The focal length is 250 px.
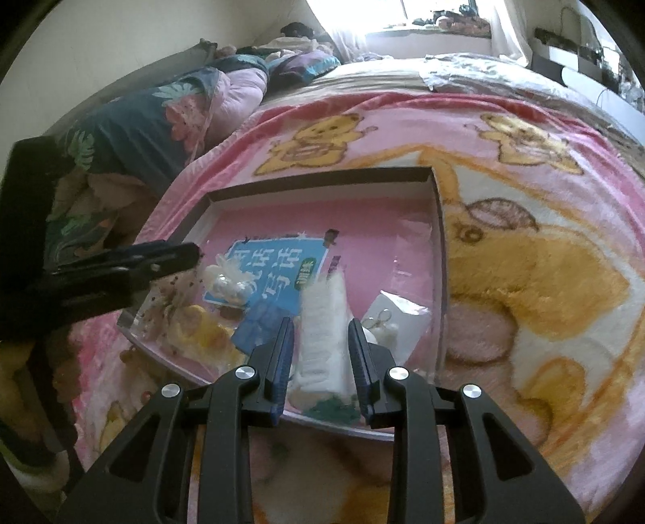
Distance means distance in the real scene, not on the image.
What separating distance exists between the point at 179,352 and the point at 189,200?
326 mm

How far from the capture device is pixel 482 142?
0.275 meters

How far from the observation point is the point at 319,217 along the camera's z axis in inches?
10.34

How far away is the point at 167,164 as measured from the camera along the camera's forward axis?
1.349ft

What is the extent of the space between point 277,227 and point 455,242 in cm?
18.6

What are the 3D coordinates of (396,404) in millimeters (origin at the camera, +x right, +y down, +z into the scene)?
(23, 43, 64)

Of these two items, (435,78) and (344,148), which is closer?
(344,148)

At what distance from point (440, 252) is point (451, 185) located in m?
0.130

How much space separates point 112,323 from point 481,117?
71.5cm

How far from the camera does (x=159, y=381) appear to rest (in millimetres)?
182

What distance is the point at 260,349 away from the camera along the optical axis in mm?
94

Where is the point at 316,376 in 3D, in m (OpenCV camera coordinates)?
(-0.002, 0.048, 0.100)

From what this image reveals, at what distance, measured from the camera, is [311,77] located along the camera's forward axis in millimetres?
925

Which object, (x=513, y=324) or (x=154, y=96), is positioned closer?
(x=513, y=324)

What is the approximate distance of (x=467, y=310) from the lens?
0.156 metres

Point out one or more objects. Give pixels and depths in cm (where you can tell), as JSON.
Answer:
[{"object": "earring card", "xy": [395, 319], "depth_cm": 14.8}, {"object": "pink bear-print blanket", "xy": [544, 262]}, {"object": "shallow box", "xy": [437, 226]}, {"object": "white fluffy bag", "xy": [325, 339]}]

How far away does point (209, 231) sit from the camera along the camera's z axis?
322 millimetres

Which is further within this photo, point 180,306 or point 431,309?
point 180,306
